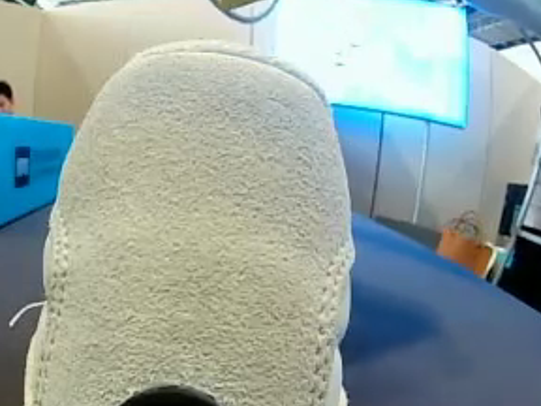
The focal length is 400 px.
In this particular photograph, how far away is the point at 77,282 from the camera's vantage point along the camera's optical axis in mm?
63

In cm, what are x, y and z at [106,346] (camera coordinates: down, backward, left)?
(2.4, -6.0, 2.7)

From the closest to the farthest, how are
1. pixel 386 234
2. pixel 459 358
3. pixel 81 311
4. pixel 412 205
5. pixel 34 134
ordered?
1. pixel 81 311
2. pixel 459 358
3. pixel 34 134
4. pixel 386 234
5. pixel 412 205

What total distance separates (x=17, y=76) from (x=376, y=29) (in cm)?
221.4

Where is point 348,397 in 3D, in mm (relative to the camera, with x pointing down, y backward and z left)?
(94, -182, -44)

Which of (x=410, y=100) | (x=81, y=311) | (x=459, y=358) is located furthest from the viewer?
(x=410, y=100)

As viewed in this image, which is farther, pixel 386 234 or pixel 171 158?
pixel 386 234

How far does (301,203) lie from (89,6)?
2836 mm

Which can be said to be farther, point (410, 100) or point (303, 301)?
point (410, 100)

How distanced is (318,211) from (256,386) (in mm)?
33

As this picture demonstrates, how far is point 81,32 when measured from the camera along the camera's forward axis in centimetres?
229.3

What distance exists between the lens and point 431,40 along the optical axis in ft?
6.11

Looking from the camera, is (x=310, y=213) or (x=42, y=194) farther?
(x=42, y=194)

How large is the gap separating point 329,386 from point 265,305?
21mm

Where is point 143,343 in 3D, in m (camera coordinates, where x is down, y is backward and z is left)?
(0.023, -0.060, 0.020)

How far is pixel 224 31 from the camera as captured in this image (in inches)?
91.87

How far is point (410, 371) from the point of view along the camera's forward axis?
21.9cm

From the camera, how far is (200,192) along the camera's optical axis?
0.214 ft

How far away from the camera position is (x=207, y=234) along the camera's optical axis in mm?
65

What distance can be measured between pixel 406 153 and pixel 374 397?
2229 millimetres

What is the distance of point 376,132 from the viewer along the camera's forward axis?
7.546ft

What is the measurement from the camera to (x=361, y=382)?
0.20 m

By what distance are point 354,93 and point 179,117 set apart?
2.06 metres
